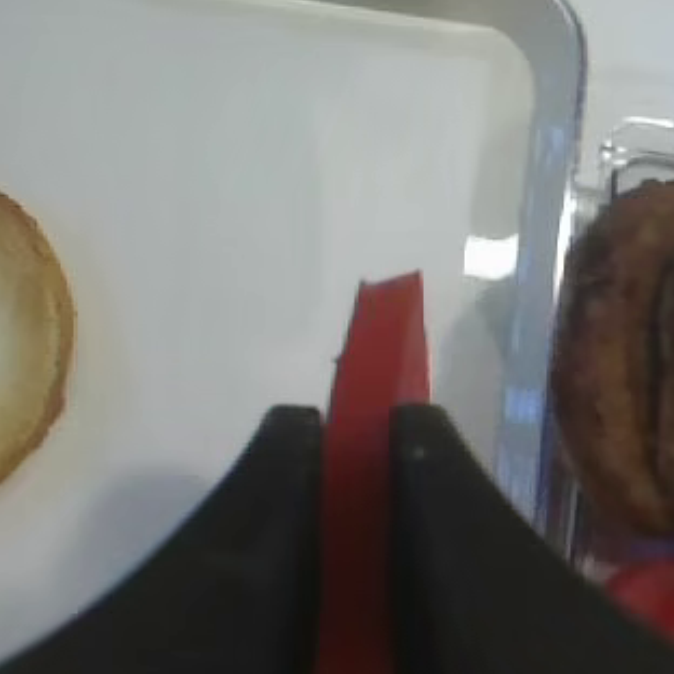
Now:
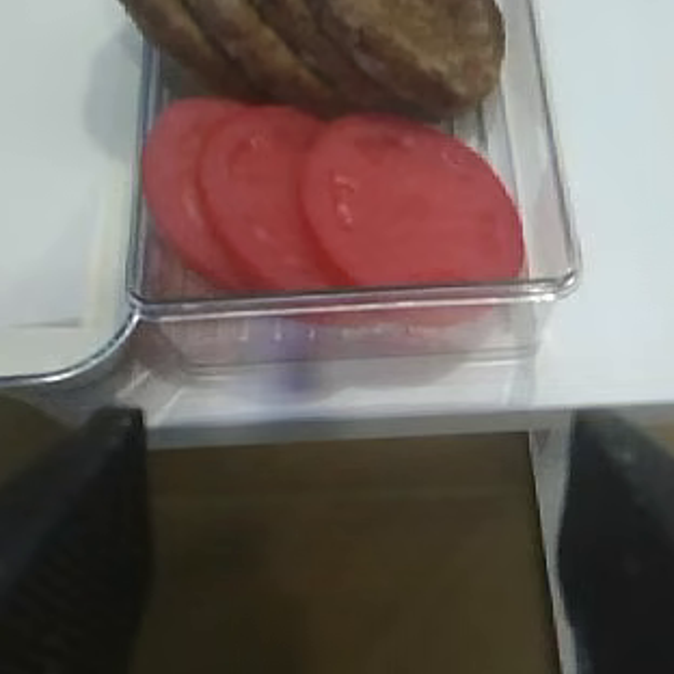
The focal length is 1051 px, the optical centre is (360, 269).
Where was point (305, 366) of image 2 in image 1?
out of view
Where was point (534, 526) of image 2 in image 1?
hidden
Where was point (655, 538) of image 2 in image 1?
on the gripper
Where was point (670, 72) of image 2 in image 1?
out of view
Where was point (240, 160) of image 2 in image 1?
out of view
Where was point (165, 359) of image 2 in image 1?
out of view
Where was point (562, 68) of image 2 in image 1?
out of view
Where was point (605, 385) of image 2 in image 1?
out of view
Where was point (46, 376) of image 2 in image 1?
out of view
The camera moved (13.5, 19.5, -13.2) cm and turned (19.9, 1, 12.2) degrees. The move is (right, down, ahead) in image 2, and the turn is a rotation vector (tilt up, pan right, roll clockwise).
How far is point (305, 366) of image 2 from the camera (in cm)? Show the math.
In image 1: out of view, so can't triangulate
Depth by eye ≈ 34.2 cm
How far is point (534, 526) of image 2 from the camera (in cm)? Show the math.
In image 1: hidden, so can't triangulate
Depth by eye ≈ 111.0 cm
